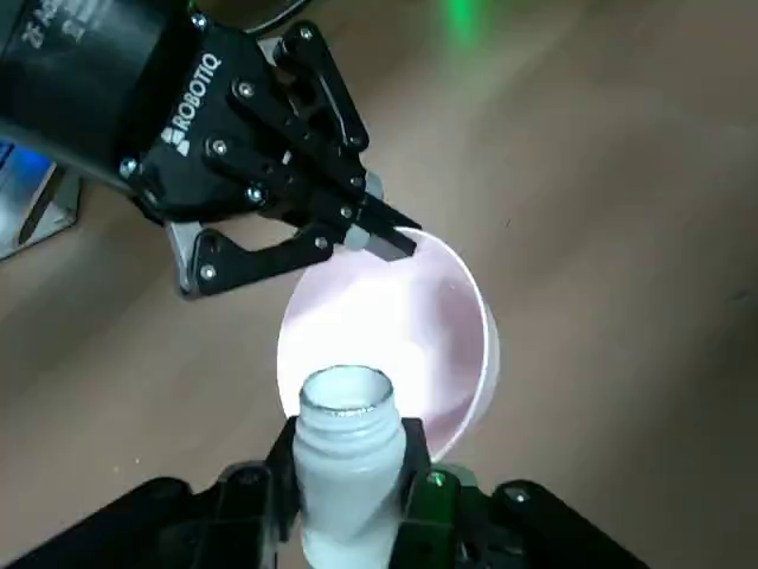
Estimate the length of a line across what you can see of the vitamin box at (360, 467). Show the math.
Real size ≈ 2.9 cm
Edges: (295, 467), (403, 467)
Size in pixels = 403 - 295 = 108 px
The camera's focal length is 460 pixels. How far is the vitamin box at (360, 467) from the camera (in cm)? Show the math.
Depth = focal length * real size / size in pixels = 460 * 2.9 / 108 = 12.4 cm
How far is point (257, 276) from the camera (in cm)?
16.9
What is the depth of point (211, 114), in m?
0.165
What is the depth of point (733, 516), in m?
0.306
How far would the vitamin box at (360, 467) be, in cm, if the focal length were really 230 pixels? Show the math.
Depth = focal length * real size / size in pixels = 230 * 2.9 / 108 = 6.2 cm
